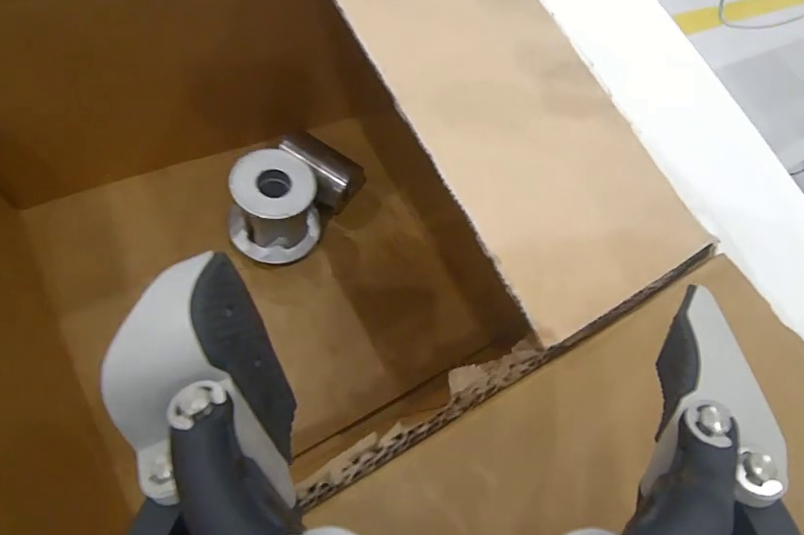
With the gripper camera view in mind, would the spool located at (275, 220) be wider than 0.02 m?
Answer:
Yes.
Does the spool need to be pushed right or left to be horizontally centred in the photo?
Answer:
Right.
